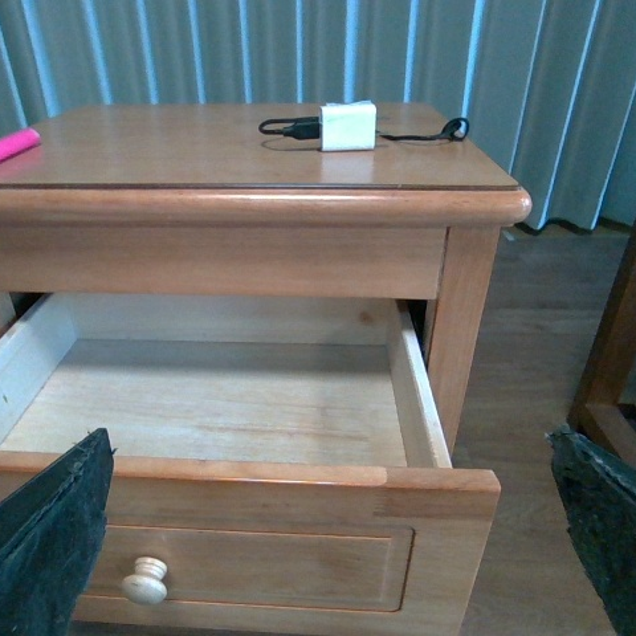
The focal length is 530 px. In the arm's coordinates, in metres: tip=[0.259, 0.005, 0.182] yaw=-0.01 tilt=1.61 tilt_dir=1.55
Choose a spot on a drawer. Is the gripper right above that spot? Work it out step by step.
Drawer: pixel (213, 396)
Where the gripper would land: below the picture
Offset right in the picture ≈ -0.073 m
Offset up in the picture ≈ 0.312 m
Picture right, in the arm's axes = (cos(yaw), sin(yaw)) = (cos(-0.01), sin(-0.01)) = (1.000, -0.010)
Picture up, in the arm's axes = (-sin(yaw), cos(yaw)) = (0.010, 1.000)
Move = offset right × picture right + offset up × picture up = -0.073 × (1.000, -0.010) + 0.312 × (0.010, 1.000) = (-0.070, 0.313) m
New position = tip + move = (0.259, 0.005) + (-0.070, 0.313) = (0.189, 0.318) m
Distance to move = √((-0.070)² + 0.313²) = 0.321 m
Lined up (within 0.02 m)? 0.321 ≥ 0.02, so no
